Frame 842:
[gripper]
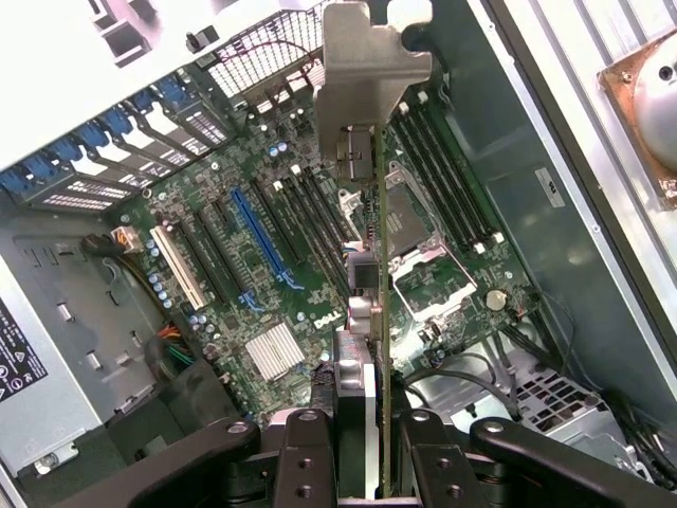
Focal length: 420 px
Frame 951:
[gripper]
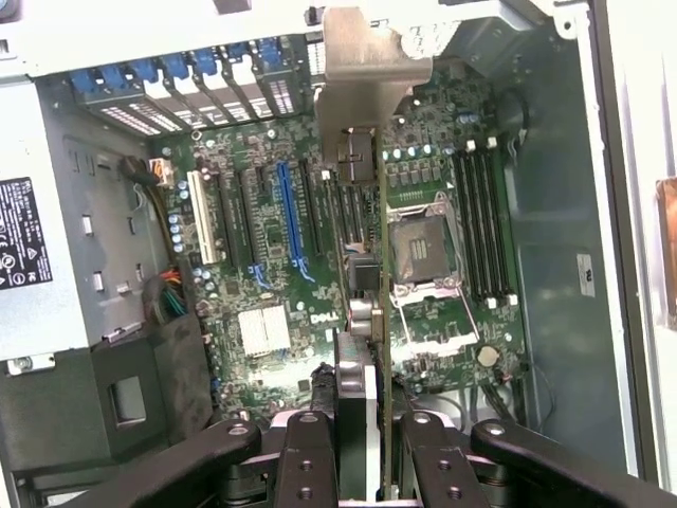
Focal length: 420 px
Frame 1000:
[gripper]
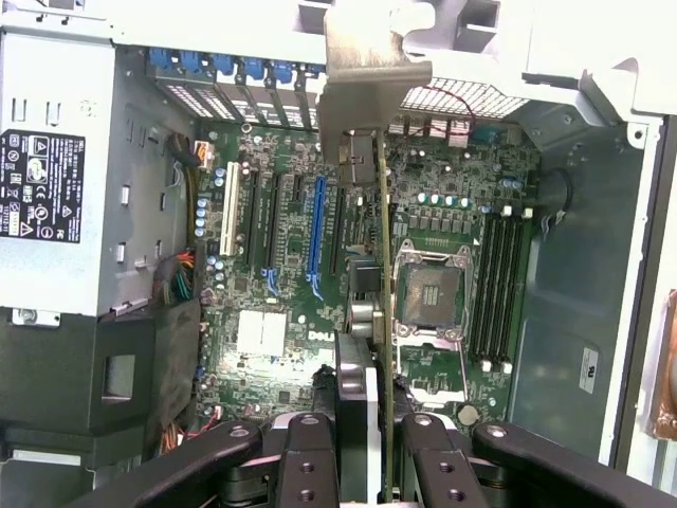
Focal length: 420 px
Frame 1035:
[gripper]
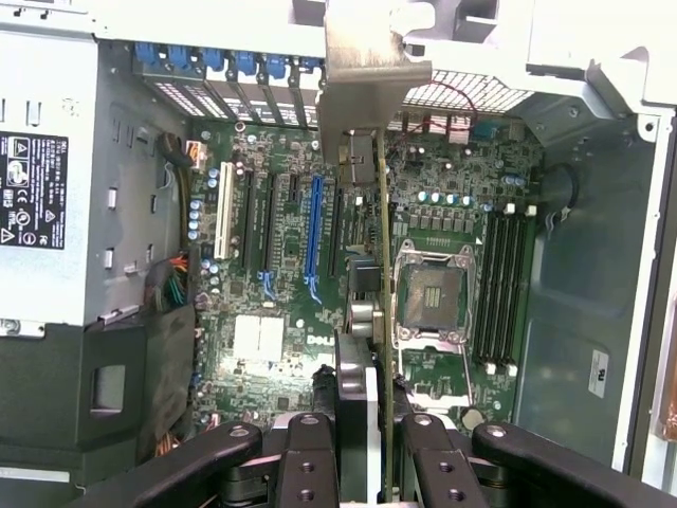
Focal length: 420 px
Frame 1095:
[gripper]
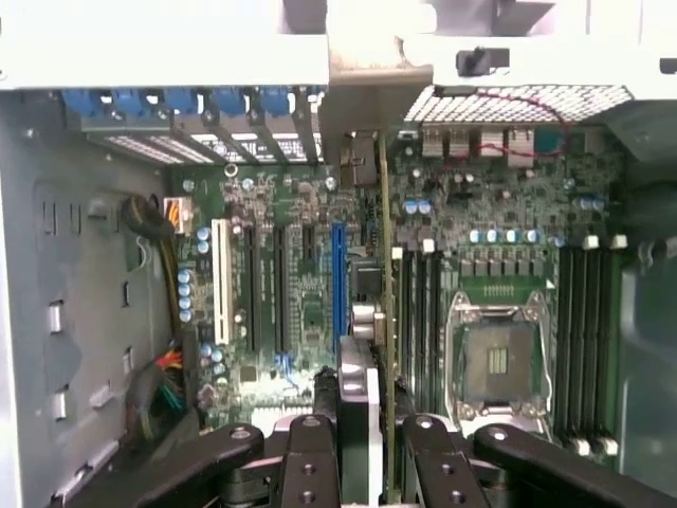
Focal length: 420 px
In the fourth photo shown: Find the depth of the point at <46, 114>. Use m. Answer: 0.23 meters.
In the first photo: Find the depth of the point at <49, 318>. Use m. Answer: 0.27 meters.
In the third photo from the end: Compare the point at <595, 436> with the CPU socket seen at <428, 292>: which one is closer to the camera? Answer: The point at <595, 436>.
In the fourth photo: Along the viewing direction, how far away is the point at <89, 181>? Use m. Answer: 0.24 meters.
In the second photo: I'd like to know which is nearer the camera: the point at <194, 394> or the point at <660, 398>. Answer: The point at <194, 394>.
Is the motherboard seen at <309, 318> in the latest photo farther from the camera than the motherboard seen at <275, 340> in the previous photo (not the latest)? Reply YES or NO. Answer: NO.
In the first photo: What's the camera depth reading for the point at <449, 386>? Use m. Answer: 0.41 meters.
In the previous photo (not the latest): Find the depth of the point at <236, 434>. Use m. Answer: 0.10 meters.
